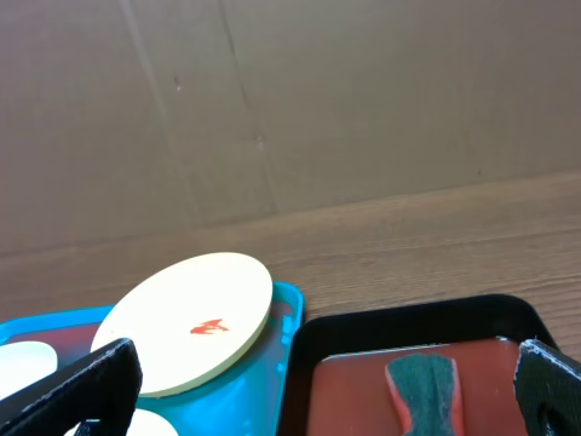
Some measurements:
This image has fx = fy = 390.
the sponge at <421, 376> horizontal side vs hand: Right.
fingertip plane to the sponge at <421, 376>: 12.8 cm.
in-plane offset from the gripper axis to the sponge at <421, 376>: Right: 6.5 cm, down: 14.0 cm.
